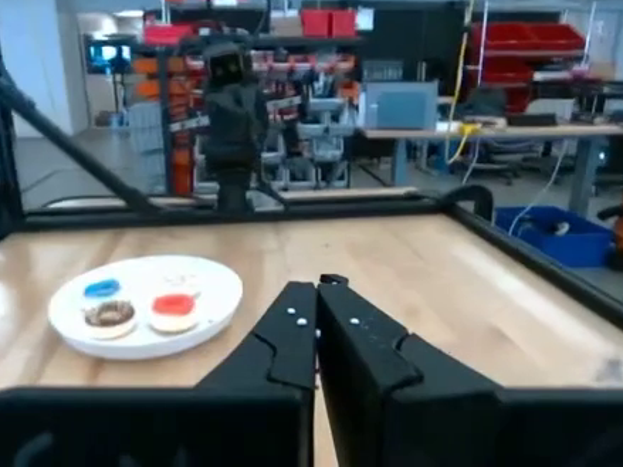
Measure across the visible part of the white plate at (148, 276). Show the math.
Actual size: about 18.3 cm
Edges: (50, 321), (241, 294)
Size in the image = sqrt((241 - 50)^2 + (321 - 294)^2) = 193 px
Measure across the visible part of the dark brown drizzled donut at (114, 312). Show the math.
Actual size: about 4.9 cm
Edges: (85, 313), (134, 313)
Size in the image = 134 - 85 = 49 px
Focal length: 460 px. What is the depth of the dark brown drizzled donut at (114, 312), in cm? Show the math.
Depth = focal length * actual size / size in the image = 460 * 4.9 / 49 = 46.0 cm
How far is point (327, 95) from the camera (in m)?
2.389
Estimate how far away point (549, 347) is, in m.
0.415
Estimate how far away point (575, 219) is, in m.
2.634
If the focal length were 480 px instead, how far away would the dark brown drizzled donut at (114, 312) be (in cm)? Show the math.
Depth = focal length * actual size / size in the image = 480 * 4.9 / 49 = 48.0 cm
